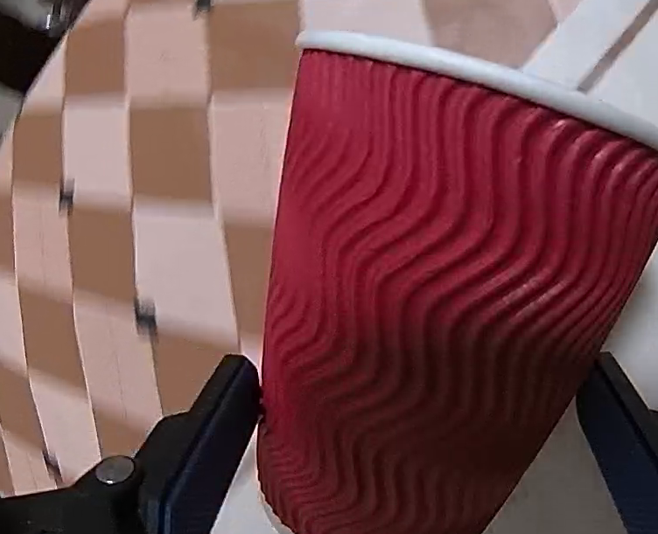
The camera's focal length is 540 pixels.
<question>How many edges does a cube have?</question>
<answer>Twelve edges</answer>
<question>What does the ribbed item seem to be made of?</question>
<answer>Paper or cardboard</answer>
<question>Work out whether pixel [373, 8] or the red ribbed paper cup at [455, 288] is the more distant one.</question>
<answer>pixel [373, 8]</answer>
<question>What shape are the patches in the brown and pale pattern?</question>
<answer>They are roughly rectangular.</answer>
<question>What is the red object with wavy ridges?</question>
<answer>It is a disposable cup.</answer>
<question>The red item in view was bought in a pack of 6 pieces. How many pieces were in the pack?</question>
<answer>6 pieces</answer>
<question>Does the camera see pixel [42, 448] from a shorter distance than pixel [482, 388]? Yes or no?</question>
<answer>no</answer>
